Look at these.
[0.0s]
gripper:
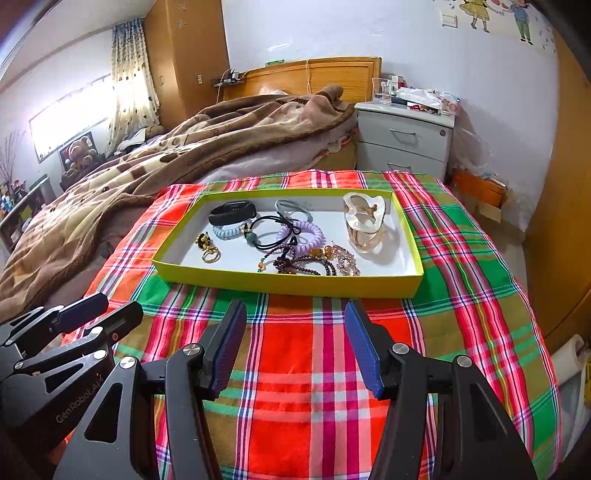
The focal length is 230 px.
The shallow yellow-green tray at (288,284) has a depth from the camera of 198 millimetres.
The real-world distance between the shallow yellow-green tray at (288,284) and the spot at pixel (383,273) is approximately 98 millimetres.
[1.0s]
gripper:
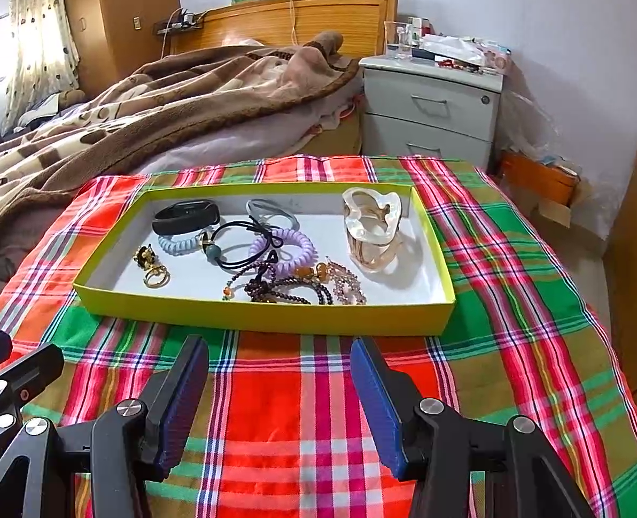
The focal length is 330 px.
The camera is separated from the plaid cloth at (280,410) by 173 millimetres.
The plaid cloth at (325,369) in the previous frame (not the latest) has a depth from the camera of 155 millimetres.
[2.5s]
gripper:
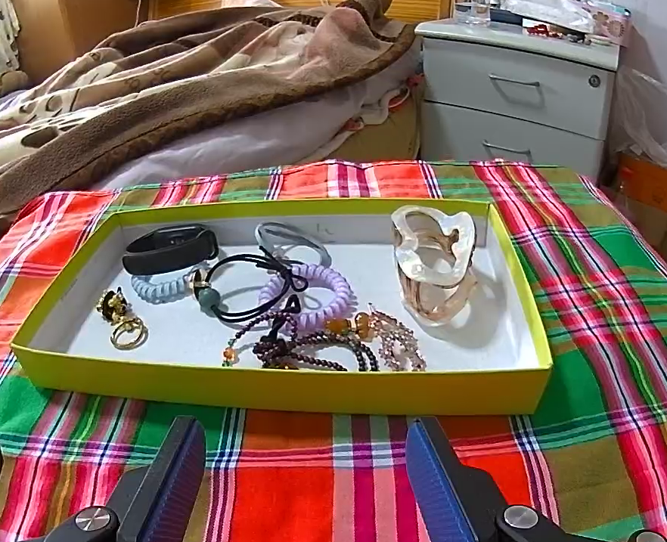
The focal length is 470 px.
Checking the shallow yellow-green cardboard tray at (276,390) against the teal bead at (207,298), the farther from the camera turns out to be the teal bead.
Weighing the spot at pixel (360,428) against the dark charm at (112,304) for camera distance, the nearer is the spot at pixel (360,428).
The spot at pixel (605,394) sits 204 millimetres from the camera.
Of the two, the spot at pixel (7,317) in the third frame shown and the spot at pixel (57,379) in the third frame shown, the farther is the spot at pixel (7,317) in the third frame shown.
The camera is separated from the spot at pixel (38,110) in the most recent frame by 925 millimetres.
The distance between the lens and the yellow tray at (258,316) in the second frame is 202 millimetres.
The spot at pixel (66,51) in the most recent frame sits 1615 millimetres from the camera.
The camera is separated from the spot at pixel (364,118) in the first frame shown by 769 millimetres.
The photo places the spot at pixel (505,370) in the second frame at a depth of 186 millimetres.
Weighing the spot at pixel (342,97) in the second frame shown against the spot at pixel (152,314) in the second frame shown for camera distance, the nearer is the spot at pixel (152,314) in the second frame shown.
